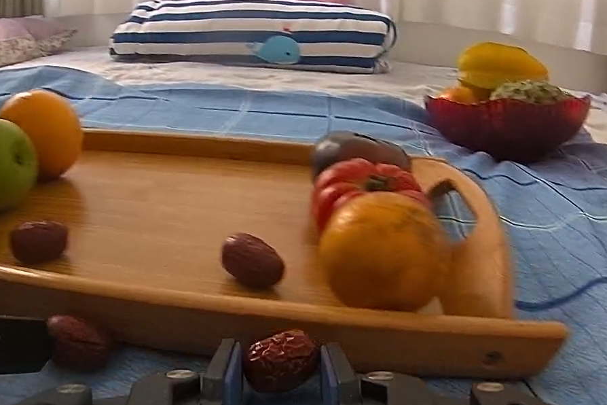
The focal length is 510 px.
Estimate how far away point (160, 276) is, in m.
0.233
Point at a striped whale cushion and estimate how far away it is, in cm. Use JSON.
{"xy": [319, 36], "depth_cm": 112.2}
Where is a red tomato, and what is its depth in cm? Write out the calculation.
Position in the image: (345, 180)
Edges: (312, 200), (413, 177)
Span in pixels = √((413 - 312)² + (200 - 177)²) = 104 px
Actual span ≈ 5.6 cm
Depth = focal length · actual span / span in pixels = 510 · 5.6 / 104 = 27.5 cm
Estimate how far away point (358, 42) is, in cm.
111.8
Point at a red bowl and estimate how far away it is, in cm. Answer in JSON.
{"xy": [519, 131], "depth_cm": 51.5}
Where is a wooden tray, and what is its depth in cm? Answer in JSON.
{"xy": [149, 208], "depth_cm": 30.7}
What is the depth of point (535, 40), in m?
1.528
